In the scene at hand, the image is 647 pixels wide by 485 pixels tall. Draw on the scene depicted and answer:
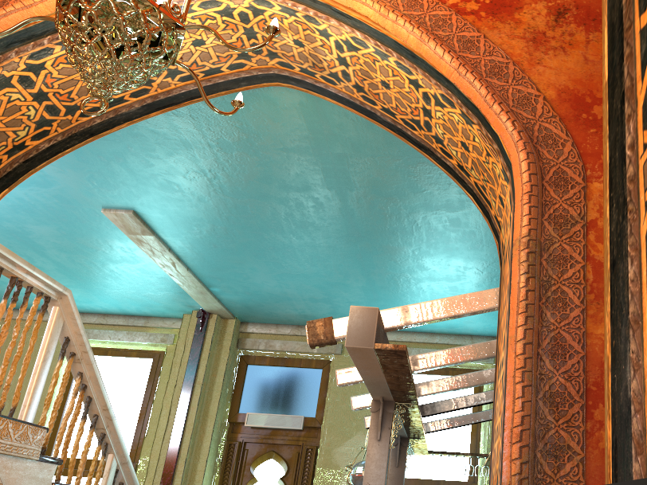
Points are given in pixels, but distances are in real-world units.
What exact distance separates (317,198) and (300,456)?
538 cm

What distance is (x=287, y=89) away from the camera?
5430mm

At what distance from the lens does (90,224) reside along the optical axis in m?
8.54

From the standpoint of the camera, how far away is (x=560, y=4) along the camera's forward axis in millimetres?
3786

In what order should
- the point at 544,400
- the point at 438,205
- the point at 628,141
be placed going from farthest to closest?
the point at 438,205
the point at 544,400
the point at 628,141

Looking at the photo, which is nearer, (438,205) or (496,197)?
(496,197)

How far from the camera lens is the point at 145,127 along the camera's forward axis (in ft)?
20.7

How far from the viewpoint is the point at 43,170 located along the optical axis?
7.40 m

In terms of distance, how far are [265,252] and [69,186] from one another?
7.30 ft

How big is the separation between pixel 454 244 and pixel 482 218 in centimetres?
78

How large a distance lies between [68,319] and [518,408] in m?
4.69

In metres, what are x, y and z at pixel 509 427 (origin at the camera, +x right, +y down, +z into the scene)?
(0.82, 0.81, 2.85)

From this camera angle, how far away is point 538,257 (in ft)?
10.3

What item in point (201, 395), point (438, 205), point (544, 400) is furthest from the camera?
point (201, 395)

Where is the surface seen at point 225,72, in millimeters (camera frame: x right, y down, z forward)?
(-683, -1208, 5120)

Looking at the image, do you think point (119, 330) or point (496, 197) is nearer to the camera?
point (496, 197)

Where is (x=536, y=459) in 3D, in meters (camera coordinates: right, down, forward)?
(0.93, 0.94, 2.80)

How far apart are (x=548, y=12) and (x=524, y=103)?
66 centimetres

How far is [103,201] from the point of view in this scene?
25.9 ft

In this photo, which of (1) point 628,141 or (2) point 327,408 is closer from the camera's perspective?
(1) point 628,141

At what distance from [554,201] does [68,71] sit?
3218 mm

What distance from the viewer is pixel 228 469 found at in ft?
35.9

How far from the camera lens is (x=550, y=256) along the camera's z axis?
10.4 feet
